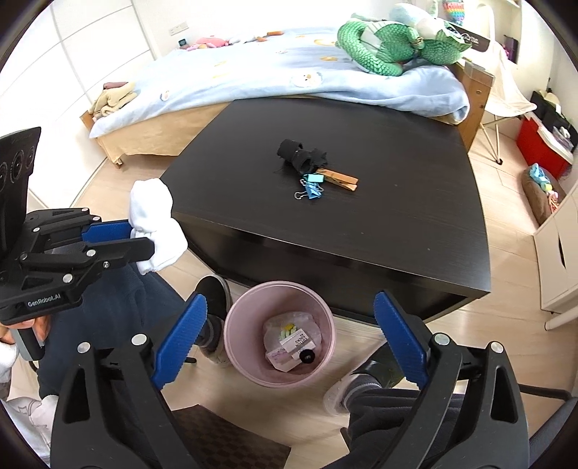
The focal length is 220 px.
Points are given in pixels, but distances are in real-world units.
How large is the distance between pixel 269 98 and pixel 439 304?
600 mm

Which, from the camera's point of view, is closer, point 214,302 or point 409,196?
point 409,196

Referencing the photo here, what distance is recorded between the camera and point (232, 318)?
1.341ft

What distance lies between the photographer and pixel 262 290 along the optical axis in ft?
1.427

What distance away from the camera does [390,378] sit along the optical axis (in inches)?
15.72

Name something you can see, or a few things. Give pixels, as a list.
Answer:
- pink wastebasket [249, 364]

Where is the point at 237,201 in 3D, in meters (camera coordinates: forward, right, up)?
(0.321, -0.075, 0.049)

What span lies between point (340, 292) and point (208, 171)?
34.9 centimetres

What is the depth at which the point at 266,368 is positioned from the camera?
17.94 inches

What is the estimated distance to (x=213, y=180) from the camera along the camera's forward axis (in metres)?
0.357

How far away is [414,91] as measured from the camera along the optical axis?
0.380 meters

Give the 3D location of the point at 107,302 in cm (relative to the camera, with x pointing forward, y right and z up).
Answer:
(19.5, -22.2, -8.4)

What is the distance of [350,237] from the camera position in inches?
10.31

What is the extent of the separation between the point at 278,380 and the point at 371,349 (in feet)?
0.907

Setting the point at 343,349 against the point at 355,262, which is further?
the point at 343,349

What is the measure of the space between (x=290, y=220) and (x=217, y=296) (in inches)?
16.60

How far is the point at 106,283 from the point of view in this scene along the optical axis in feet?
0.668
